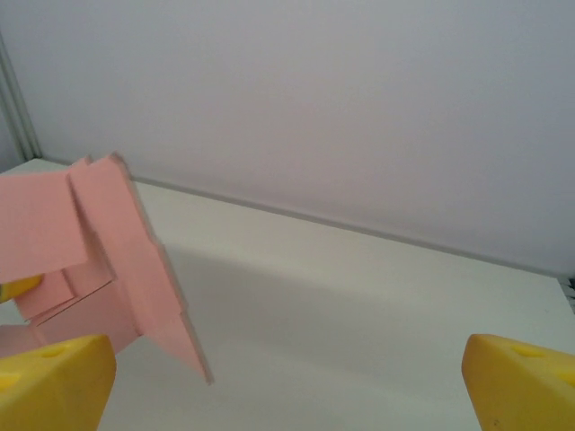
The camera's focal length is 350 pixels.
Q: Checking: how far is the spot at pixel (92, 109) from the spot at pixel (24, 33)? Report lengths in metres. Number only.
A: 0.178
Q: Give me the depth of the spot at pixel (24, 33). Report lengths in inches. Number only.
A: 27.5
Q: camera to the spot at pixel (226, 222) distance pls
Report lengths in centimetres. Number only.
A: 65.0
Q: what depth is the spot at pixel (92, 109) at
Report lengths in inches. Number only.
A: 29.8
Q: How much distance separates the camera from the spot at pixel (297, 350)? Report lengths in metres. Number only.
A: 0.439
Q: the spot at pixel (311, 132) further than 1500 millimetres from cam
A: No
